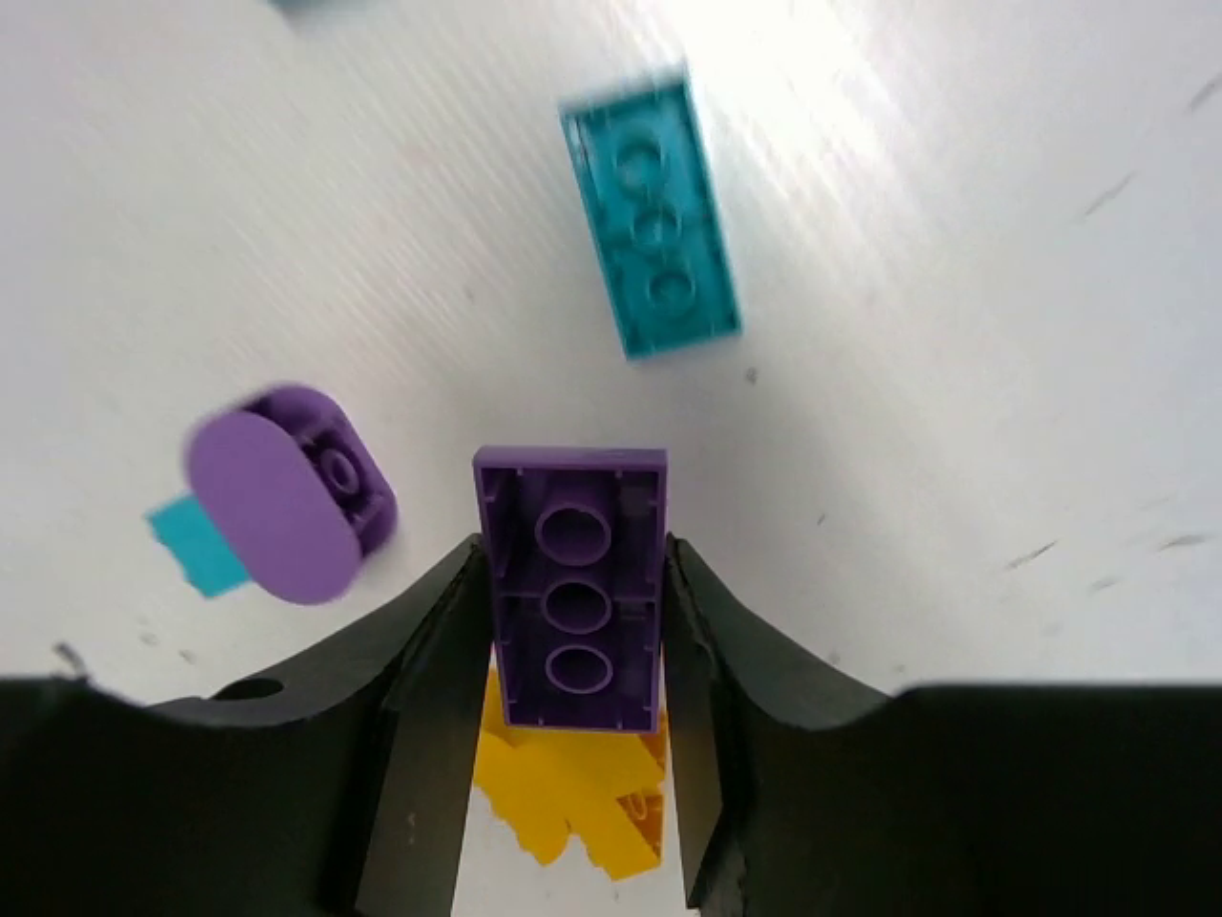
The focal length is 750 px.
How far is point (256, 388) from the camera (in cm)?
23.8
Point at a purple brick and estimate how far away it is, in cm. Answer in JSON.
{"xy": [569, 516], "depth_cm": 13.1}
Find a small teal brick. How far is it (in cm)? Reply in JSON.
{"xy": [634, 142], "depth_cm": 18.1}
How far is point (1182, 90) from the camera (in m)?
0.183
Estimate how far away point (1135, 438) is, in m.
0.215
